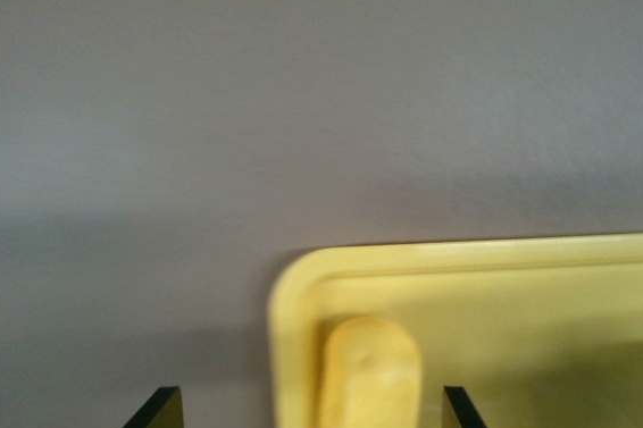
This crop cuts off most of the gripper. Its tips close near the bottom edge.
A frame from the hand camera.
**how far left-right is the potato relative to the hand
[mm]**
26 mm to the right

